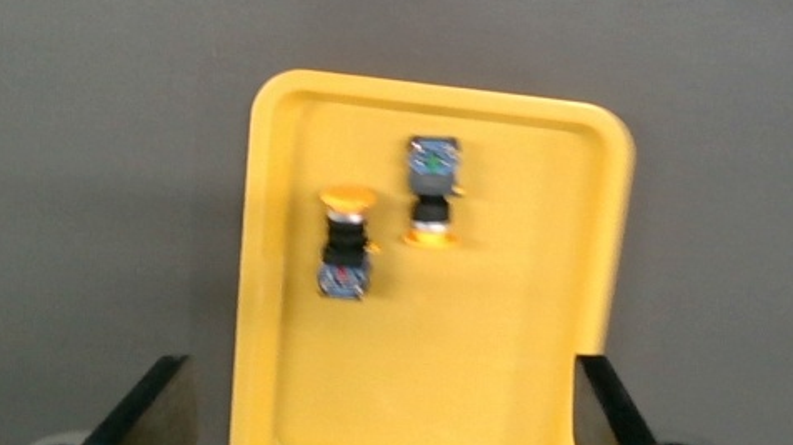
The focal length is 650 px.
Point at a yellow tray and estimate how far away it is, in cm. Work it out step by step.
Pixel: (415, 402)
Opposite edges: (240, 280), (605, 327)
Apparent size = √((605 − 240)² + (327 − 280)²) = 368 px
Actual size ≈ 27.1 cm
Distance from the camera = focal length × actual size / apparent size = 650 × 27.1 / 368 = 47.9 cm
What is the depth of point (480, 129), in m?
0.474
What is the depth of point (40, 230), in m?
0.519
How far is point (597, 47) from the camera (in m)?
0.460
